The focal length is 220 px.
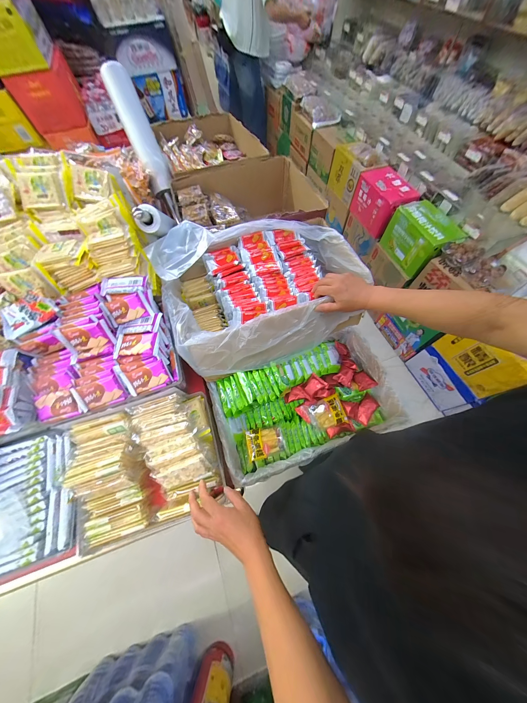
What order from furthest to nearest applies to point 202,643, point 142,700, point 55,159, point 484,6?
1. point 484,6
2. point 202,643
3. point 142,700
4. point 55,159

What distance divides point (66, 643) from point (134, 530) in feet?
4.314

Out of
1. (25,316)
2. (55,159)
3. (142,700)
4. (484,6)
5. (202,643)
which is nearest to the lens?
(25,316)

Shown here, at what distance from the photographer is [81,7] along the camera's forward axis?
1240 millimetres

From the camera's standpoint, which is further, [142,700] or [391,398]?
[142,700]

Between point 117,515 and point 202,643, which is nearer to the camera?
point 117,515

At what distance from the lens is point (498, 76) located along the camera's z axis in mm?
1132

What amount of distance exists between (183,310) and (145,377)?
6.56 inches

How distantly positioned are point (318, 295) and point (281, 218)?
270 millimetres

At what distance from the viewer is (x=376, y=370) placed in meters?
0.607

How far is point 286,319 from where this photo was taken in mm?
508

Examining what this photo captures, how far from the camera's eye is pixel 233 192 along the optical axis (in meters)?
0.864

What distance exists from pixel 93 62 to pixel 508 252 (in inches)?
97.64

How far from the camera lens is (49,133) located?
4.144ft

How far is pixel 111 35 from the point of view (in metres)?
1.346

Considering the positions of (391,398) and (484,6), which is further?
(484,6)

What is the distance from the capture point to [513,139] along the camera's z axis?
109.0 cm

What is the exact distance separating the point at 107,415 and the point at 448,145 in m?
2.010

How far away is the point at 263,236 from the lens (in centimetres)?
64.1

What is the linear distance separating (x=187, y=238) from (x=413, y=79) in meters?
1.964

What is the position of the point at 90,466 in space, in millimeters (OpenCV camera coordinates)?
(-344, 228, 444)

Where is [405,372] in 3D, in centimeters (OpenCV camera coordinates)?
(93.0, 13.9, 147.0)

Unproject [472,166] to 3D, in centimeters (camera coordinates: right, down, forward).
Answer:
(105.4, -93.3, 112.9)
